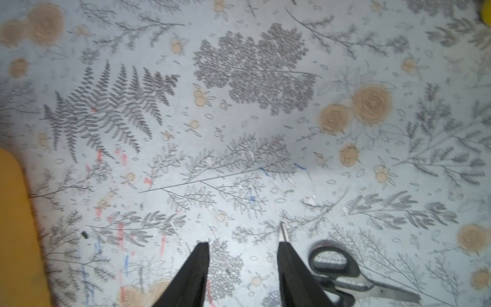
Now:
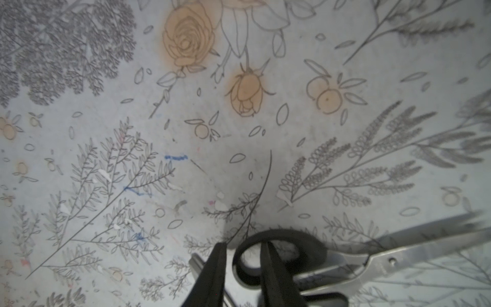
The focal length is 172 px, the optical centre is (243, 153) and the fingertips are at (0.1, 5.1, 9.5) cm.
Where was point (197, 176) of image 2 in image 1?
[306, 181]
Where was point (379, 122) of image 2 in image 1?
[397, 195]
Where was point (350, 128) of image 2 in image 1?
[385, 192]
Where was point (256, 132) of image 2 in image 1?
[345, 174]
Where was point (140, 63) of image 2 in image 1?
[305, 115]
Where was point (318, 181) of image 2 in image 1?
[364, 210]
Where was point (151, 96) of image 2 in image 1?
[302, 132]
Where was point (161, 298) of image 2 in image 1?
[245, 242]
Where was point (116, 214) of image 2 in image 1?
[245, 179]
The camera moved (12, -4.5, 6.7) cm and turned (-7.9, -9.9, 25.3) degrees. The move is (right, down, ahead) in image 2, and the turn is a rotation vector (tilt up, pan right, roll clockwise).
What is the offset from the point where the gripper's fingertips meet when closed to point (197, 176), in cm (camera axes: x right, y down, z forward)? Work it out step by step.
In image 1: (306, 181)
Lens distortion: small
Without the rotation = (306, 181) rotated by (7.9, 9.9, -25.3) degrees = (343, 120)
Shift in x = 343 − 197 = 146 px
Pixels from centre = 343 − 243 = 100 px
Depth = (focal length × move right − pixels from centre × move ahead) / shift = (172 × 12 − 100 × 6.7) / 146 = (2064 − 670) / 146 = 1394 / 146 = 9.5 cm
Right of the camera = (x − centre x) × depth / focal length = (197 − 243) × 9.5 / 172 = -2.5 cm
Down from the camera = (y − centre y) × depth / focal length = (176 − 153) × 9.5 / 172 = 1.3 cm
From the fingertips = (right, down, depth) − fingertips = (-2.5, 1.3, 9.5) − (0.1, 5.1, 9.5) = (-2.6, -3.8, 0.0) cm
Would the fingertips close on that exact spot? no
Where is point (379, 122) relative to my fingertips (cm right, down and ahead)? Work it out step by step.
In image 1: (397, 195)
Lens distortion: small
Without the rotation = (397, 195) rotated by (7.9, 9.9, -25.3) degrees = (460, 86)
Shift in x = 460 − 379 = 81 px
Pixels from centre = 460 − 243 = 217 px
Depth = (focal length × move right − pixels from centre × move ahead) / shift = (172 × 12 − 217 × 6.7) / 81 = (2064 − 1453.9) / 81 = 610.1 / 81 = 7.5 cm
Right of the camera ≈ 6.0 cm
Down from the camera ≈ -1.2 cm
From the fingertips = (right, down, depth) − fingertips = (6.0, -1.2, 7.5) − (0.1, 5.1, 9.5) = (5.9, -6.3, -2.0) cm
Would the fingertips close on that exact spot? no
